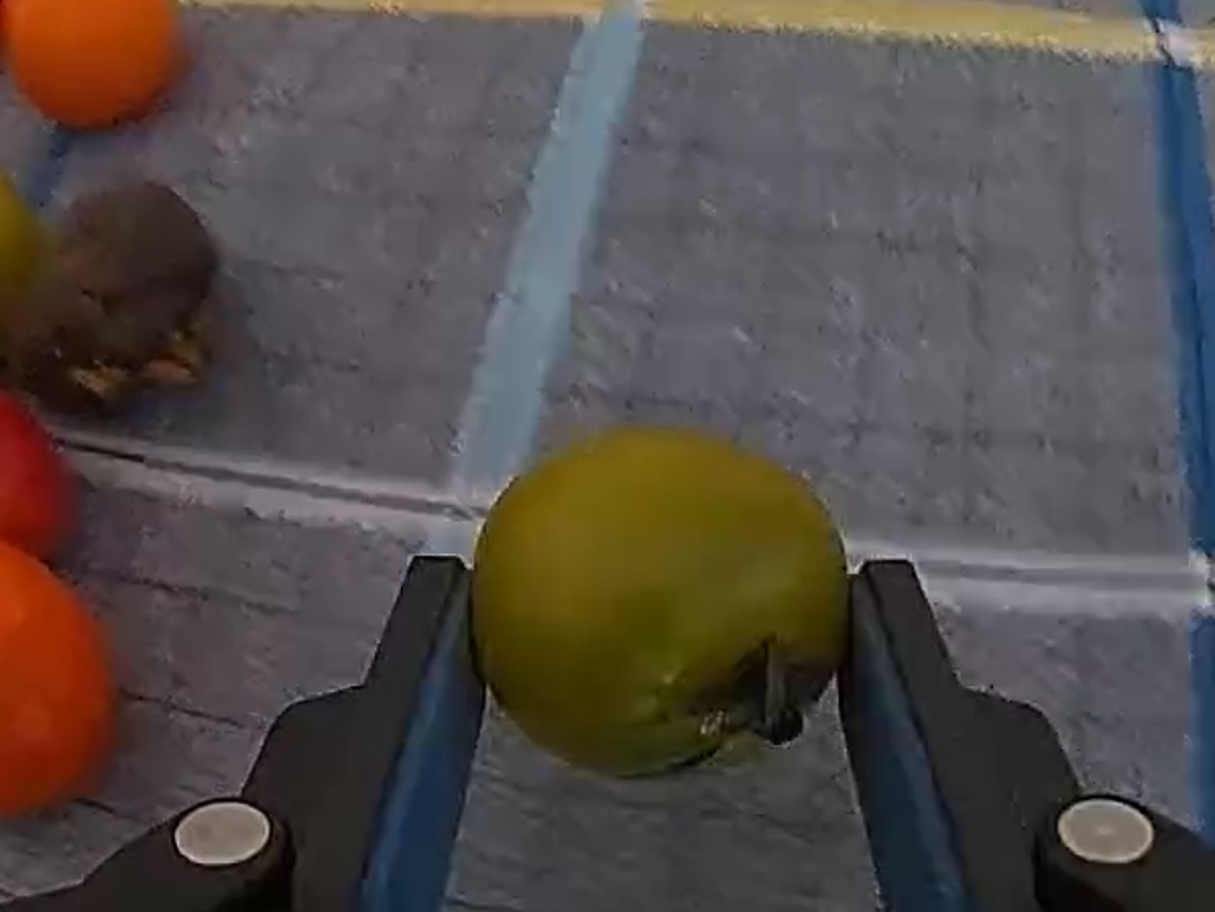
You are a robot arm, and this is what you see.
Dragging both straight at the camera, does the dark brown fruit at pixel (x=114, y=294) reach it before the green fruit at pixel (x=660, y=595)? no
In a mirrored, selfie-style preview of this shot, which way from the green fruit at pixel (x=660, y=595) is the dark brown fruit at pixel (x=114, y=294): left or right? right
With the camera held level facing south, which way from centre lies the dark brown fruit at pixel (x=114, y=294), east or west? east
